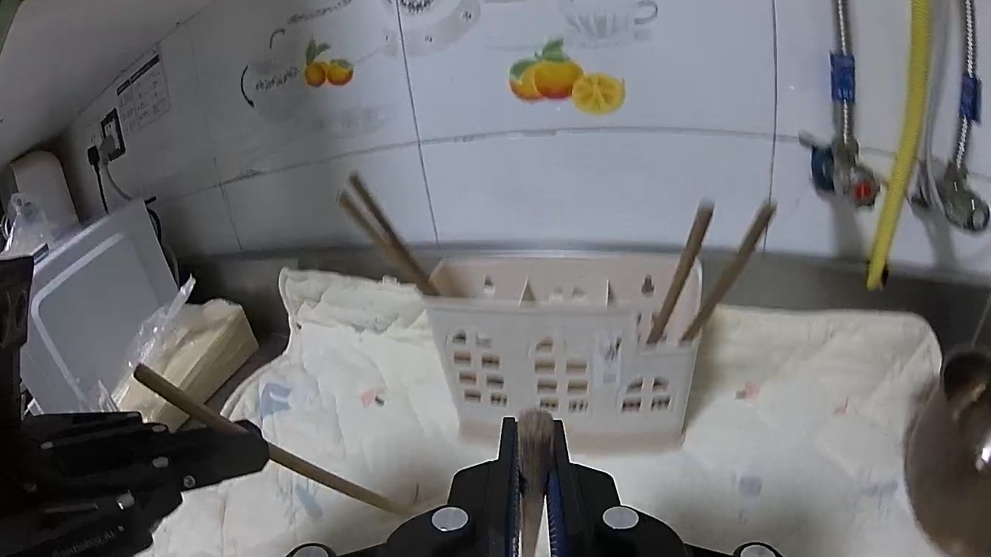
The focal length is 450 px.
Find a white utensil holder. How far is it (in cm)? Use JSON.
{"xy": [549, 333], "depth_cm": 29.2}
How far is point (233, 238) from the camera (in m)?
0.544
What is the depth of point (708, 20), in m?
0.282
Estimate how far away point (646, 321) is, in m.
0.278
